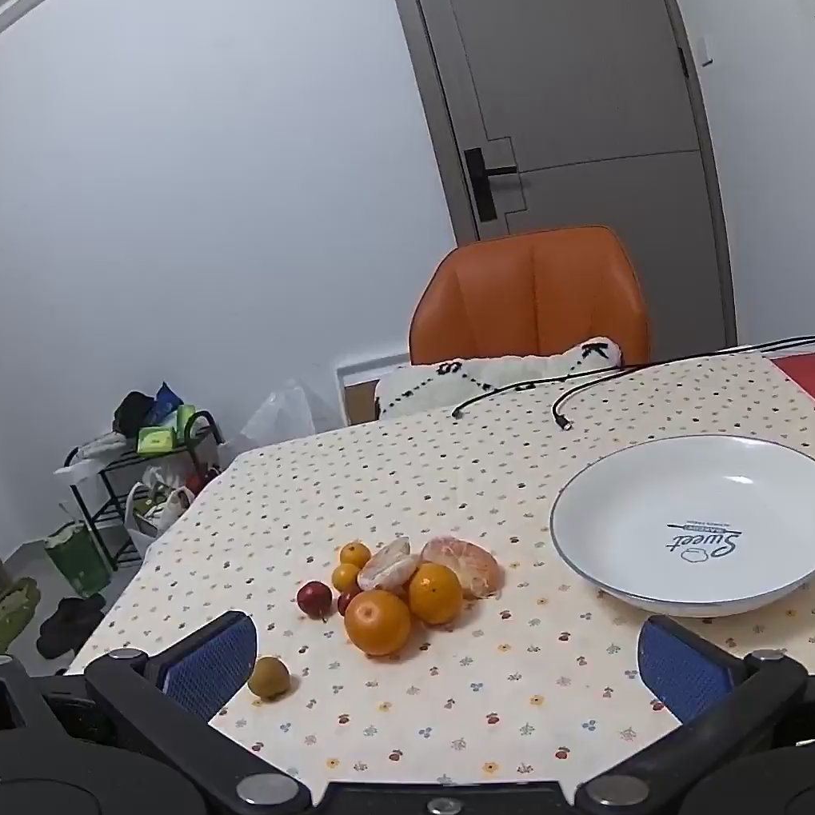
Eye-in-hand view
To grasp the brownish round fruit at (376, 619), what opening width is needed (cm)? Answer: ~4.3cm
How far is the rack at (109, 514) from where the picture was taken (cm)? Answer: ~216.5cm
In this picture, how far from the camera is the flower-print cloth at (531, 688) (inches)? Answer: ~12.7in
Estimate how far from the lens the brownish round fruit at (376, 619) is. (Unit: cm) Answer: ~36.3cm
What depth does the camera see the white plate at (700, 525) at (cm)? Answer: ~40.6cm
